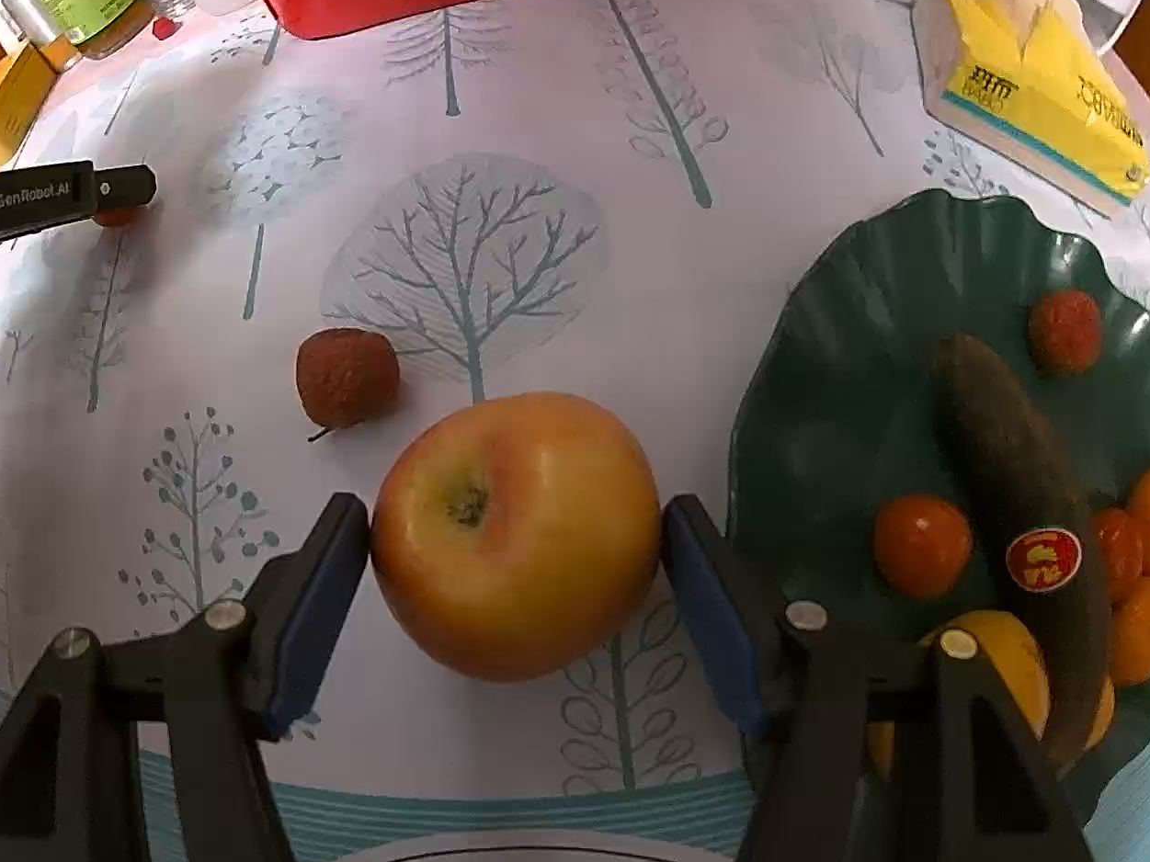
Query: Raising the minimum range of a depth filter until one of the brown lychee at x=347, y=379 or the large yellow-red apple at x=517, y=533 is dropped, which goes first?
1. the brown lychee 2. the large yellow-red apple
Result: 2
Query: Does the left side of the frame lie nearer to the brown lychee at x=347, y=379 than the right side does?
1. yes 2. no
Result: 1
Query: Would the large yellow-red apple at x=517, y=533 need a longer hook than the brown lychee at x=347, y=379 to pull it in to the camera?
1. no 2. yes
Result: 1
